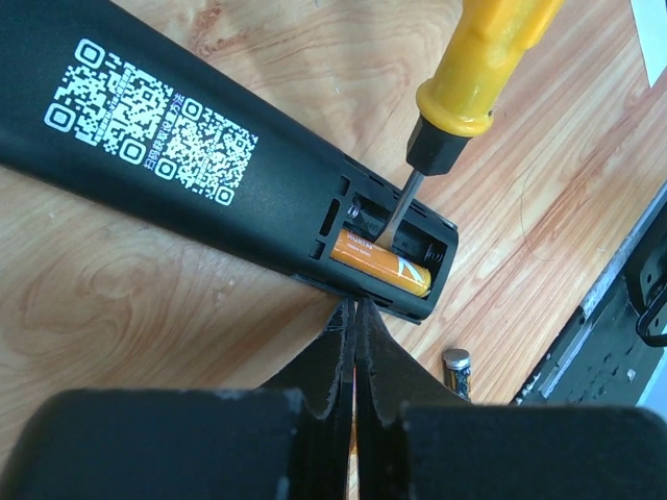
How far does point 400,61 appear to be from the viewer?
15.2 cm

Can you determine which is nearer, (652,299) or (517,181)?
(517,181)

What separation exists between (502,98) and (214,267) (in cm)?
13.7

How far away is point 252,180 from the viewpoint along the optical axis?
112 millimetres

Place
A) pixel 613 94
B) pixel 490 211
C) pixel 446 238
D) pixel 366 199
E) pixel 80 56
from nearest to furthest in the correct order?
pixel 80 56, pixel 366 199, pixel 446 238, pixel 490 211, pixel 613 94

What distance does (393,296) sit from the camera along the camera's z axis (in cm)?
14.6

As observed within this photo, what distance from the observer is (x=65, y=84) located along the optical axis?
88mm

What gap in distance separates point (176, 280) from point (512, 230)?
0.148 m

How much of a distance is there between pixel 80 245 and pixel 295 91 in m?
0.070

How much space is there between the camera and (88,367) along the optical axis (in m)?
0.112

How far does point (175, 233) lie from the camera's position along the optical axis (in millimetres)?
119

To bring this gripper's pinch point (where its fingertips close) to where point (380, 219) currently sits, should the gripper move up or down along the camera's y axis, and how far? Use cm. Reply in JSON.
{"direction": "up", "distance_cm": 2.8}

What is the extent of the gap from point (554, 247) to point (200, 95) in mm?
190

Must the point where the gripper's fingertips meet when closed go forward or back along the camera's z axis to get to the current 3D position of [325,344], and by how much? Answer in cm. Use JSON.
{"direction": "back", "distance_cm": 4.6}

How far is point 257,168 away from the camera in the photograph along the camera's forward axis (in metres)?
0.112

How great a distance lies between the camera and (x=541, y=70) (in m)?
0.197

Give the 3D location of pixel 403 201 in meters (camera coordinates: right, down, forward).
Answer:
(0.021, -0.014, 0.131)

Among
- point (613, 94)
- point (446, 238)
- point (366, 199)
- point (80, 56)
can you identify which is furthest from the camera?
point (613, 94)

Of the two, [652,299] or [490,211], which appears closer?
[490,211]

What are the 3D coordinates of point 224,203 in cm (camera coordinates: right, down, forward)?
(-2.6, -1.1, 10.9)

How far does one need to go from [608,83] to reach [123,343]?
25.7 cm

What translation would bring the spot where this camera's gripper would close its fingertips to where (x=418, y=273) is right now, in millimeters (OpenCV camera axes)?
(22, -11, 0)

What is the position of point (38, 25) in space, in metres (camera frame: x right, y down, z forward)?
(-0.054, -0.041, 0.085)

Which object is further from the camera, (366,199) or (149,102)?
(366,199)

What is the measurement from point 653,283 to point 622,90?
0.414ft

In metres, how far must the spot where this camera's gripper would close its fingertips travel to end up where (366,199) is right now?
0.037

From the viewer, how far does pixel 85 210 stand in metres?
0.107
